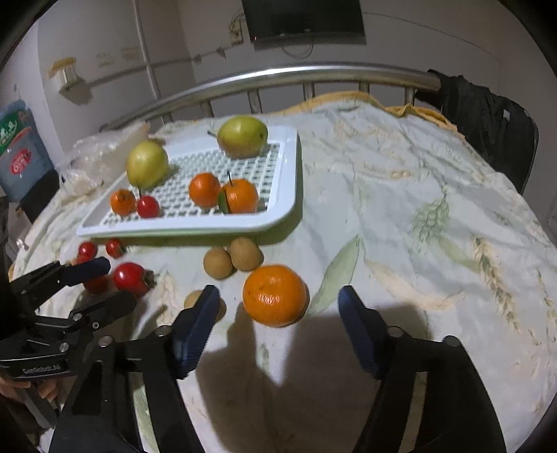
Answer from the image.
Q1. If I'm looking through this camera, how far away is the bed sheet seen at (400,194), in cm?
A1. 20.6 centimetres

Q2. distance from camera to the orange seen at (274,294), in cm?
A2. 12.3 centimetres

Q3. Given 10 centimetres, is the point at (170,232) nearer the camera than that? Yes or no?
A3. No

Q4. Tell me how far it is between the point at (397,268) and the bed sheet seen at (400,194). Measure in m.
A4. 0.101 metres

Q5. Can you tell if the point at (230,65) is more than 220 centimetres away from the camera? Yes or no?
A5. No

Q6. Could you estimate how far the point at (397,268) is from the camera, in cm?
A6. 14.7 centimetres

